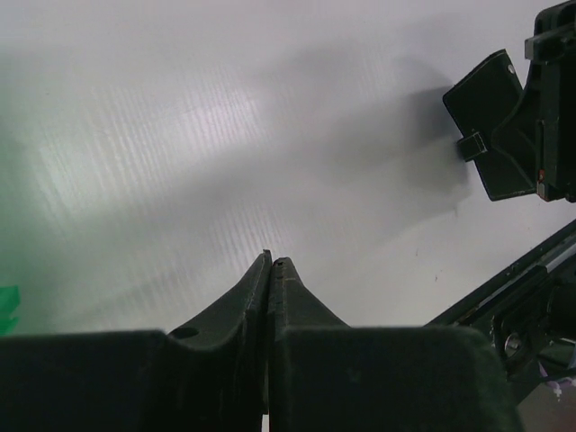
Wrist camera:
### Can you tell me whether pixel (296, 289) or pixel (457, 130) is closer to the camera?
A) pixel (296, 289) B) pixel (457, 130)
A) pixel (296, 289)

### Nearer to camera: pixel (121, 56), or pixel (334, 177)?
A) pixel (121, 56) B) pixel (334, 177)
A) pixel (121, 56)

### Along the viewing direction, how far away is pixel (537, 78)?
A) 19.3 centimeters B) 29.7 centimeters C) 45.8 centimeters D) 70.6 centimeters
A) 19.3 centimeters

### camera to pixel (145, 93) distance pls
A) 20.9 centimeters B) 34.6 centimeters C) 12.6 centimeters
A) 20.9 centimeters

